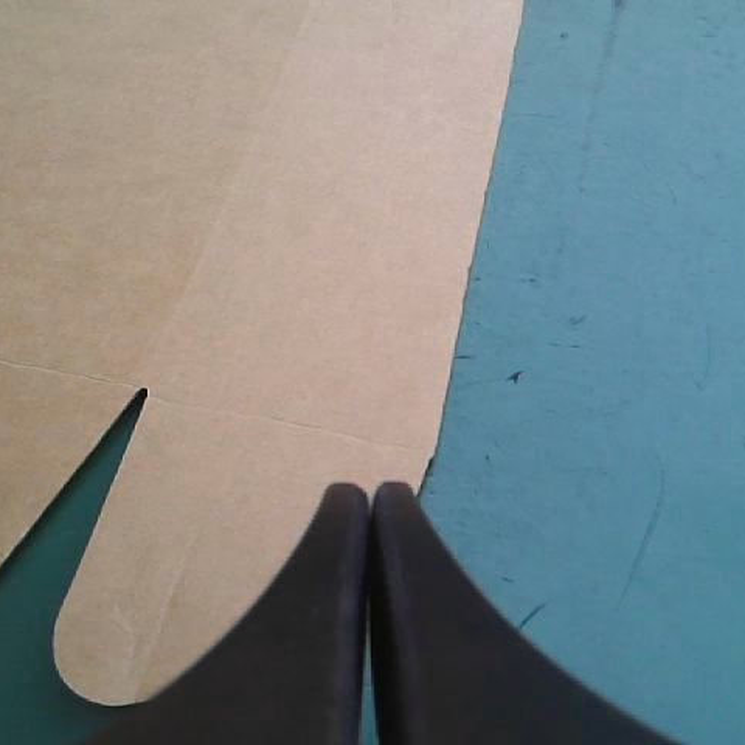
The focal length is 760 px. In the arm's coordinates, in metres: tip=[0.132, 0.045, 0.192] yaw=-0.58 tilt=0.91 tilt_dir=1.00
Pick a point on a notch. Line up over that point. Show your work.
Notch: pixel (138, 402)
Where the gripper would land: (360, 656)
Gap right in the image ≈ -0.076 m
Gap up in the image ≈ 0.079 m
Image right, in the arm's axes = (cos(yaw), sin(yaw)) = (cos(-0.58), sin(-0.58)) = (0.836, -0.548)
Image up, in the arm's axes = (-sin(yaw), cos(yaw)) = (0.548, 0.836)
Move = gap right × image right + gap up × image up = -0.076 × (0.836, -0.548) + 0.079 × (0.548, 0.836) = (-0.020, 0.108) m
Target = tip + move = (0.132, 0.045) + (-0.020, 0.108) = (0.112, 0.153) m
Distance to move = √((-0.020)² + 0.108²) = 0.110 m
Lined up to begin with (within 0.02 m)? 0.110 ≥ 0.02, so no
